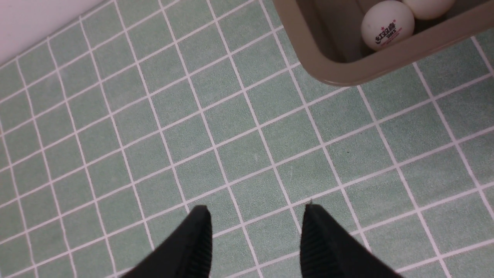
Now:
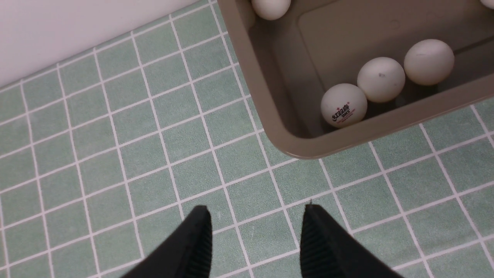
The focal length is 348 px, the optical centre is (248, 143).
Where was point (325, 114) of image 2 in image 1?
[366, 36]
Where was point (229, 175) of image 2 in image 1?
[263, 116]
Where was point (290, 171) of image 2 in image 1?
[327, 106]
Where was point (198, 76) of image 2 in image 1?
[223, 13]
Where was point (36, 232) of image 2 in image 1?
[80, 184]
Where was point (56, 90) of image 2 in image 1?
[81, 43]
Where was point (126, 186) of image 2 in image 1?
[161, 134]
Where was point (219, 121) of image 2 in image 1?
[248, 59]
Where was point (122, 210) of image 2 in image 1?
[159, 158]
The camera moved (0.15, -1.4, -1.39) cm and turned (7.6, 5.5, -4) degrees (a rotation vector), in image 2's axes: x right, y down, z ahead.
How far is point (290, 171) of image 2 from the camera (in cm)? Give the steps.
In image 1: (327, 106)
Lens distortion: small
Without the rotation = (327, 106) rotated by (-7.6, -5.5, 4) degrees = (293, 157)
Parallax in y = 157 - 171 = -14 px
Pixels from centre = 157 - 143 = 14 px
Depth = (focal length * move down - pixels from centre * move ahead) / parallax = (348 * (-1.4) - 14 * (-1.39)) / (-14) = (-487.2 - (-19.46)) / (-14) = -467.74 / (-14) = 33.4 cm
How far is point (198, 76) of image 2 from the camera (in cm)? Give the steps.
In image 1: (223, 13)
Lens distortion: small
Without the rotation = (223, 13) rotated by (-7.6, -5.5, 4) degrees = (198, 60)
Parallax in y = 60 - 76 = -16 px
Pixels from centre = 60 - 143 = -83 px
Depth = (focal length * move down - pixels from centre * move ahead) / parallax = (348 * (-1.4) - (-83) * (-1.39)) / (-16) = (-487.2 - 115.37) / (-16) = -602.57 / (-16) = 37.7 cm
